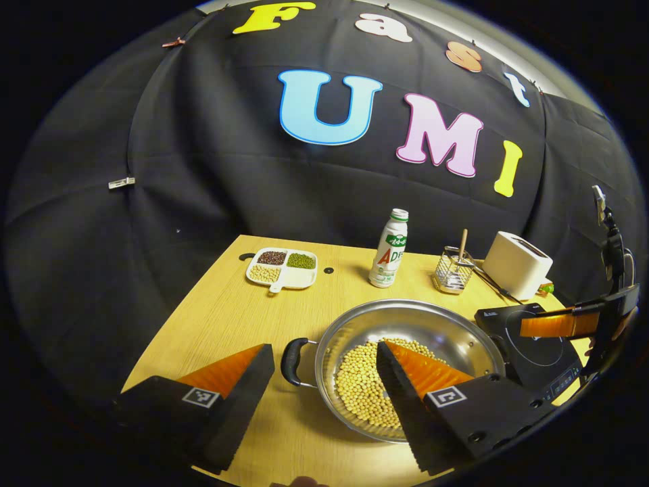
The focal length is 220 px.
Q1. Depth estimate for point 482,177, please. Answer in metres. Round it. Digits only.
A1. 0.66

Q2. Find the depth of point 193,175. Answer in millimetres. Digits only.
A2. 561

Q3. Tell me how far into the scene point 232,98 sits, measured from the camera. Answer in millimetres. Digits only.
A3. 478

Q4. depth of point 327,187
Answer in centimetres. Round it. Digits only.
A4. 67

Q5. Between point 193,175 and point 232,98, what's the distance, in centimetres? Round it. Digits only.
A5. 31

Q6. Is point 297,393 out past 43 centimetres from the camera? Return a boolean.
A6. False

